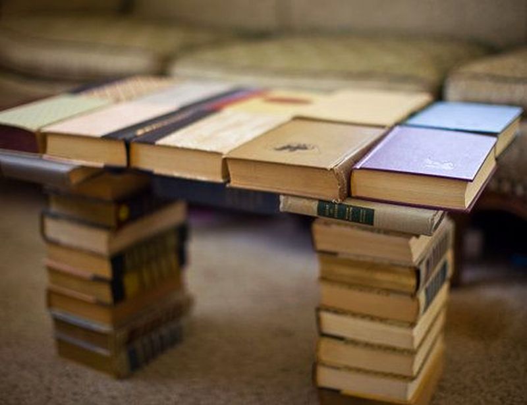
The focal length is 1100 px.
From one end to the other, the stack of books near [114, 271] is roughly 0.31 m.
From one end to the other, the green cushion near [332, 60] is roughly 0.59 m.
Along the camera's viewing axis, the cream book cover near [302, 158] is 1.38 m out.
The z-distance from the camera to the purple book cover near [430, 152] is 1.40 m.
